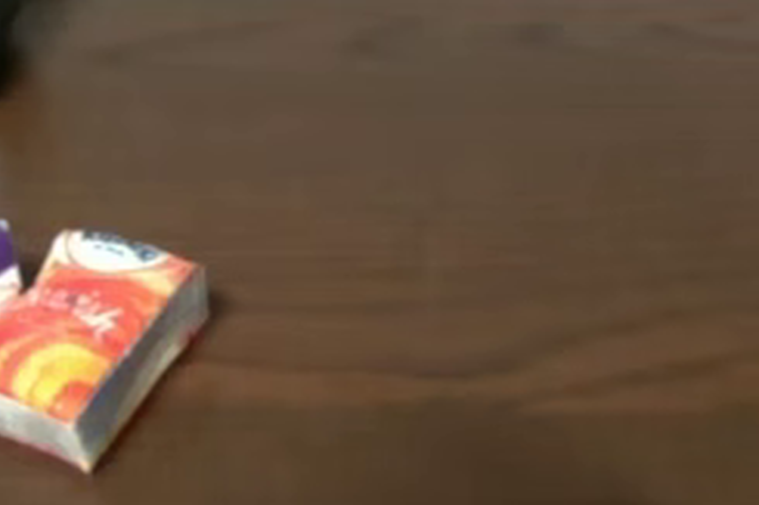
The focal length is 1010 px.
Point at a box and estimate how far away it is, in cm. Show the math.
Pixel: (51, 376)
Endpoints: (3, 435), (147, 245)
Apparent size = √((147 − 3)² + (435 − 245)²) = 238 px
True size ≈ 7.1 cm
Depth = focal length × true size ÷ apparent size = 1010 × 7.1 ÷ 238 = 30.1 cm
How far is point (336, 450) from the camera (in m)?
0.299
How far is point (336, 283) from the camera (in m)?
0.364
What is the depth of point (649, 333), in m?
0.340
